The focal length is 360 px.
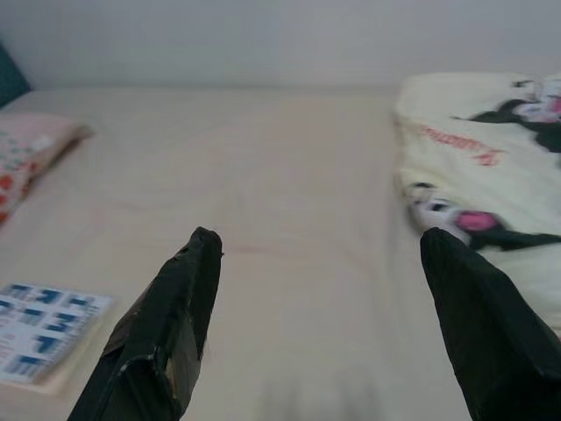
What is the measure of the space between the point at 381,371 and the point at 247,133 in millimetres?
583

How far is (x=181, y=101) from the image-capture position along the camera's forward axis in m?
0.96

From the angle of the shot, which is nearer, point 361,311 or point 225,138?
point 361,311

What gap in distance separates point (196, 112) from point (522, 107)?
0.71m

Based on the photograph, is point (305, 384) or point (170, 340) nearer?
point (170, 340)

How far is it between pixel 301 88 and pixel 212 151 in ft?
1.04

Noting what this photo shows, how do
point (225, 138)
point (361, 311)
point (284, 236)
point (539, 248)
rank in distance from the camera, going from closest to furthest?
point (539, 248) < point (361, 311) < point (284, 236) < point (225, 138)

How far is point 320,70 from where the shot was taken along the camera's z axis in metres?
0.92

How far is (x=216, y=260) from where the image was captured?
0.328 feet

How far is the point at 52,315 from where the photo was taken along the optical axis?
20.31 inches

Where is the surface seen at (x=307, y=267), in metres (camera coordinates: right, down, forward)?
(0.034, 0.086, 0.542)

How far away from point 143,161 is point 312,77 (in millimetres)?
472

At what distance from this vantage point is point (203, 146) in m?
0.81

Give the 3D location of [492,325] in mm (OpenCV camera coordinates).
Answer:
(40, 22, 69)

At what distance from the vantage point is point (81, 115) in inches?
38.01

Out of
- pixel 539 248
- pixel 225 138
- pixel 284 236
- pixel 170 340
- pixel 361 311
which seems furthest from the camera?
pixel 225 138

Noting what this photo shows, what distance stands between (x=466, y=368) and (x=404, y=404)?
373 millimetres

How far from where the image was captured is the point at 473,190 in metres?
0.55

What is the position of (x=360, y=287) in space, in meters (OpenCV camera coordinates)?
(0.107, 0.107, 0.505)

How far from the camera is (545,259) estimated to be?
404mm

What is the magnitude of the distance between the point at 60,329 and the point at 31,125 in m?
0.51

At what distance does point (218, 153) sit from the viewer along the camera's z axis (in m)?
0.79
